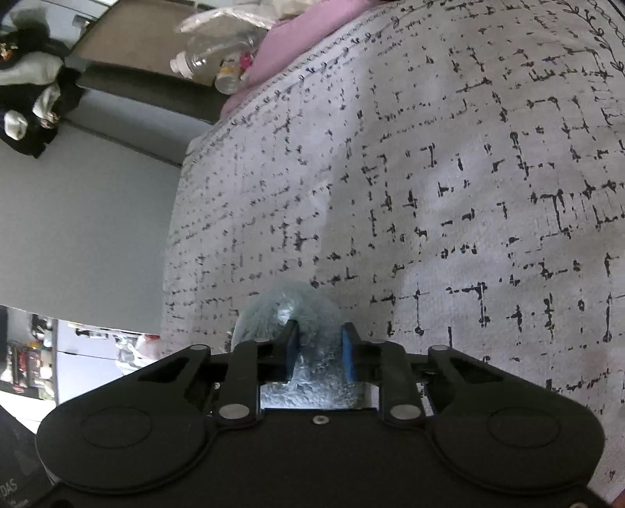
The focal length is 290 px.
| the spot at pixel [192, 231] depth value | 42cm |
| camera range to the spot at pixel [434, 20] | 19cm |
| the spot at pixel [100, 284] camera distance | 103cm |
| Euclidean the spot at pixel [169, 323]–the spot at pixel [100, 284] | 95cm |
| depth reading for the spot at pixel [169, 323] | 43cm |
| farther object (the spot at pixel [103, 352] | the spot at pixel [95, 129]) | the spot at pixel [103, 352] |
